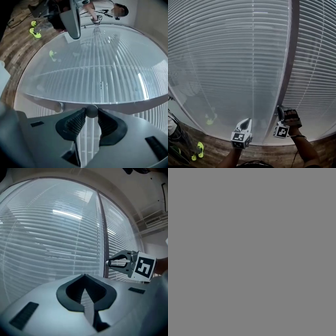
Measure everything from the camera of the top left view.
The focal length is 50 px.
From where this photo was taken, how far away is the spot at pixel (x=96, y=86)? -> 16.5 cm
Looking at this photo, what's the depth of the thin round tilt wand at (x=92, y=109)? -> 10.8 cm
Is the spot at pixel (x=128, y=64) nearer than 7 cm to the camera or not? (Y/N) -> N
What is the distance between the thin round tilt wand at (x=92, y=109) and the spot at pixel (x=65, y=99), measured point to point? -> 10.8 cm
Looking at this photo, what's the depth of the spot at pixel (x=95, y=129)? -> 11.0 cm
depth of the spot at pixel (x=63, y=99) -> 17.5 cm
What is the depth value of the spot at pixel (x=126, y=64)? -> 16.6 cm
